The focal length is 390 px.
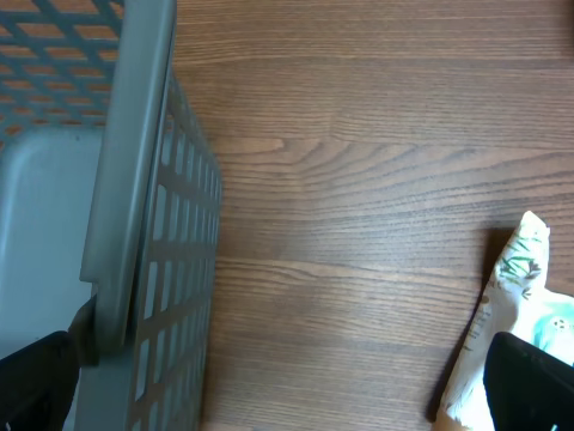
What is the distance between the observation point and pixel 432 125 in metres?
0.385

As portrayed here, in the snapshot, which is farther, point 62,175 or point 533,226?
point 62,175

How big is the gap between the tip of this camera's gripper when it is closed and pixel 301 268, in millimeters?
284

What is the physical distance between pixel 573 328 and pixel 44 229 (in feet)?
1.605

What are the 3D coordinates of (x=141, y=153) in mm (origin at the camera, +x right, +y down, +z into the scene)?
(-47, -20, 124)

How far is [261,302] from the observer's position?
37.7 centimetres

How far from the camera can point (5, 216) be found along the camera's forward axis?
0.376 m

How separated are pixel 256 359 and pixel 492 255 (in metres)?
0.243

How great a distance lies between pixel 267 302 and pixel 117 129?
278 millimetres

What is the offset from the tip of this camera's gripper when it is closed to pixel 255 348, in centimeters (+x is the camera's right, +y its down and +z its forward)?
(-2.7, 9.4, 27.8)

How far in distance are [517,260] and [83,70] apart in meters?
0.365

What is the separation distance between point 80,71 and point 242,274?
22.1 cm

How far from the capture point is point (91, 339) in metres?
0.119

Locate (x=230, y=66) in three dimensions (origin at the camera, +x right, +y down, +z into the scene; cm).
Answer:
(-6.0, -15.6, 40.6)

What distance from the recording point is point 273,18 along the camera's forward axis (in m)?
0.408

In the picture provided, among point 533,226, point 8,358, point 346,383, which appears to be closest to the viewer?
point 8,358

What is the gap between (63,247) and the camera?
37.4 cm

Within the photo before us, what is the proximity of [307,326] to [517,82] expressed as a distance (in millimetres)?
312

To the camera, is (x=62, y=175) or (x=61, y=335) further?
(x=62, y=175)

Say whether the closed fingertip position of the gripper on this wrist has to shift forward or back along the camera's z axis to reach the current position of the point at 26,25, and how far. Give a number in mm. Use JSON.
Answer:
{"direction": "forward", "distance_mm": 132}

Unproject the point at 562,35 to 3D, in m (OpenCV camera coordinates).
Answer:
(0.269, -0.176, 0.385)

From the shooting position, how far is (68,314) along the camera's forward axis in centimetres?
36.8

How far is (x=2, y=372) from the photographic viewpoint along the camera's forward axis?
0.069 meters

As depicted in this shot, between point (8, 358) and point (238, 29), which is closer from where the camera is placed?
point (8, 358)

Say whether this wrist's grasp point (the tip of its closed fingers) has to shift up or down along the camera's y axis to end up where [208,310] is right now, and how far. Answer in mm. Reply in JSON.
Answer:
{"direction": "down", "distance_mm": 53}

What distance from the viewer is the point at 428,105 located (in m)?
0.387

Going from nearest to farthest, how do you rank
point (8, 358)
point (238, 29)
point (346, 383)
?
1. point (8, 358)
2. point (346, 383)
3. point (238, 29)
